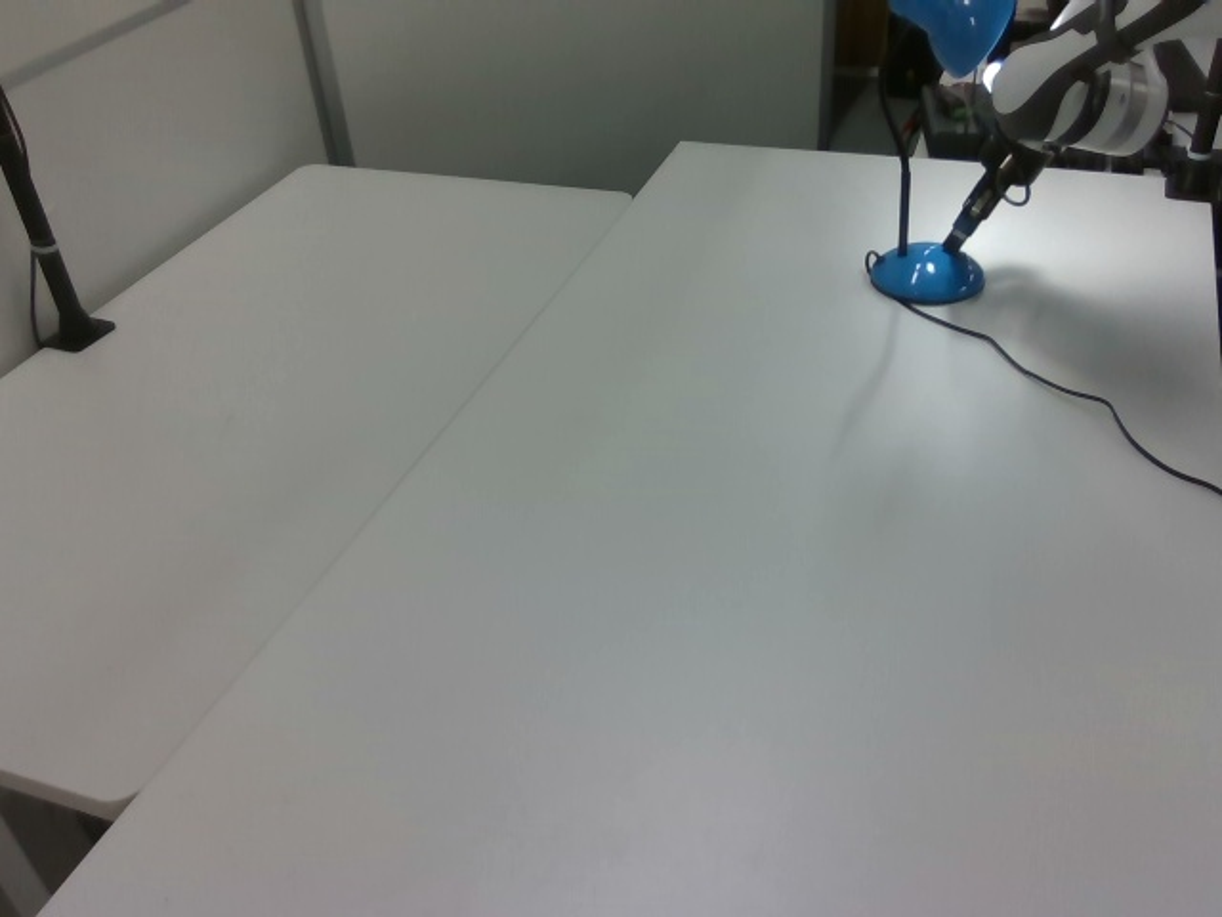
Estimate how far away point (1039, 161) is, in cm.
132.2
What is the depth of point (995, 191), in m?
1.357
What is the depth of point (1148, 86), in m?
1.160
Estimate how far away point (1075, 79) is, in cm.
110.7
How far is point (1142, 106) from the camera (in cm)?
116.1
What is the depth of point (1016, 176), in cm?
133.7
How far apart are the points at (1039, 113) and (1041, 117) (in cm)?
0.5
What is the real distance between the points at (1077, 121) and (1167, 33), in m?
0.133
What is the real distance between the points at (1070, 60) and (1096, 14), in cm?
4.4
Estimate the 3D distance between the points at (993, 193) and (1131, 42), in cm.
31.3
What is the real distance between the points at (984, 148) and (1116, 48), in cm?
29.3
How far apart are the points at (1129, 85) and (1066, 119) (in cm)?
7.2
